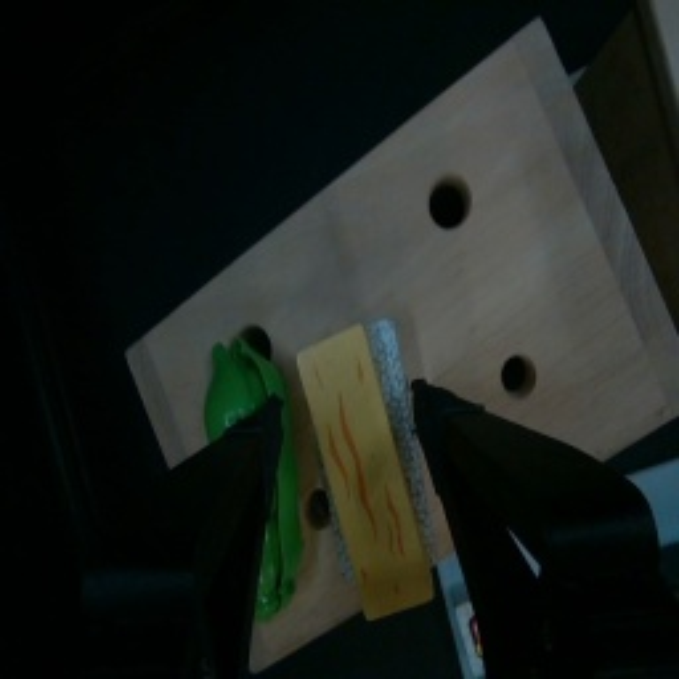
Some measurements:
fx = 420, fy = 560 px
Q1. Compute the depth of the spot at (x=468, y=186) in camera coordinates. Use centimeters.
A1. 18.1cm.

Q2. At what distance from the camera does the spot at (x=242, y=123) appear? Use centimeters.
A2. 32.1cm.

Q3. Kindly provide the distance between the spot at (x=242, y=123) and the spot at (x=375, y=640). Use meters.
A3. 0.313m.

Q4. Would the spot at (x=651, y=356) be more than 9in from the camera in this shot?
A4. No.

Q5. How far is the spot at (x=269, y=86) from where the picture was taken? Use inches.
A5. 12.5in.

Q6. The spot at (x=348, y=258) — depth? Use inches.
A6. 7.4in.

